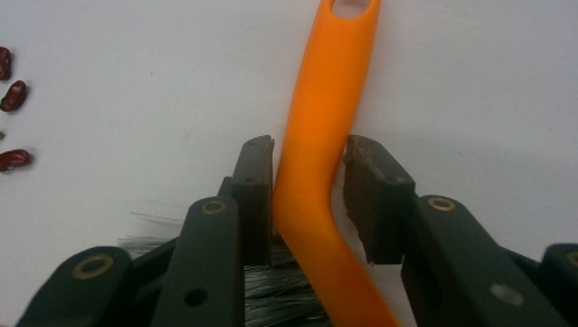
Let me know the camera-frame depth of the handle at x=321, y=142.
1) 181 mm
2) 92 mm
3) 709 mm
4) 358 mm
2
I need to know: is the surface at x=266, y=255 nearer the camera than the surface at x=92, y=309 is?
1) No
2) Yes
1
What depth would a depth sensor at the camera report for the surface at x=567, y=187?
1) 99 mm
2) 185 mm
1
